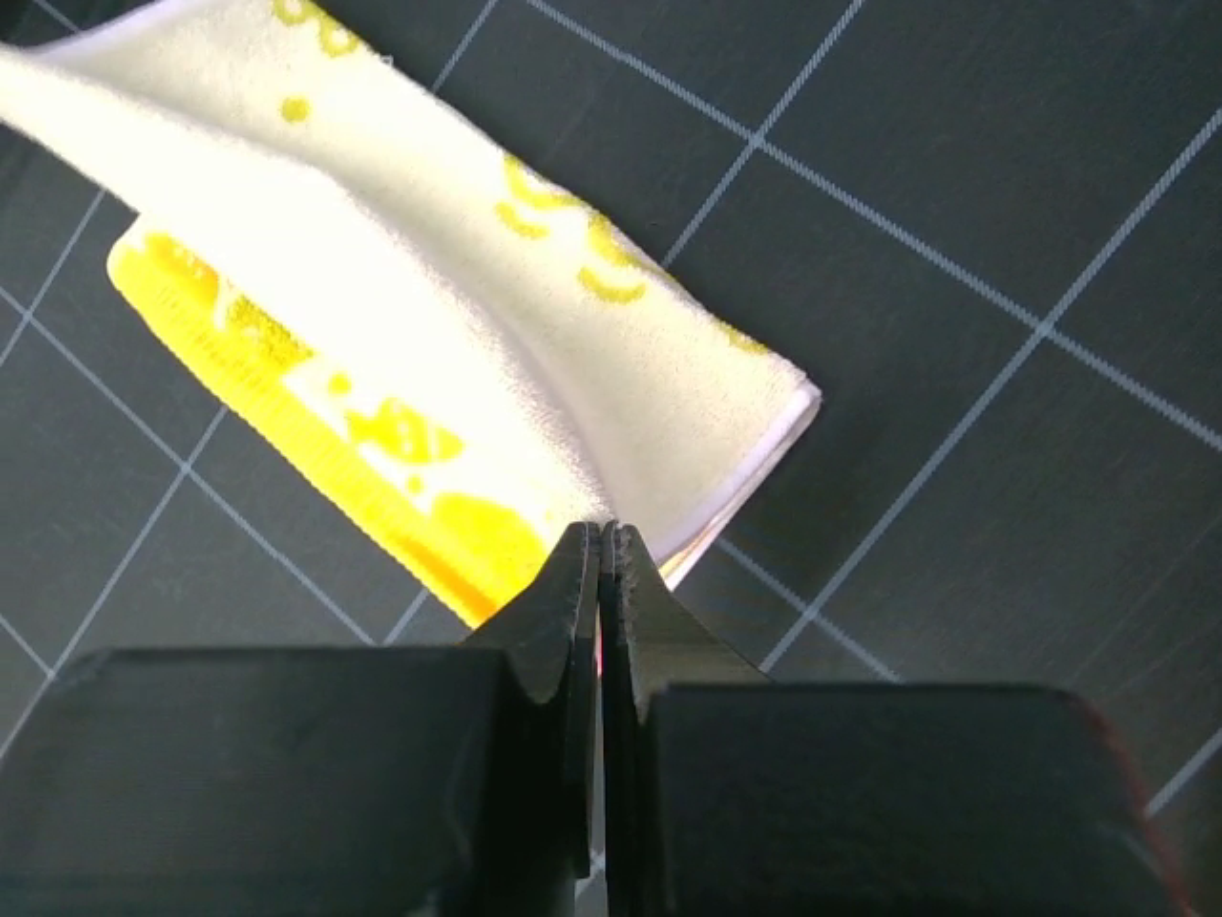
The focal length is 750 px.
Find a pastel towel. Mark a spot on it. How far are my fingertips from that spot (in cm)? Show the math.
Where the fingertips would meet: pixel (599, 548), depth ≈ 14.9 cm
Pastel towel: pixel (478, 367), depth ≈ 16.4 cm
Ahead = object depth - fingertip depth = 16.4 - 14.9 = 1.5 cm
Right of the fingertips ≈ -2.7 cm
Down from the fingertips ≈ -3.8 cm
Distance = √(ahead² + right² + down²) = √(1.5² + (-2.7)² + (-3.8)²) = 4.9 cm
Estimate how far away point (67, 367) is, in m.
0.307
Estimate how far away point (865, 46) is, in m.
0.231
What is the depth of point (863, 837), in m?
0.030
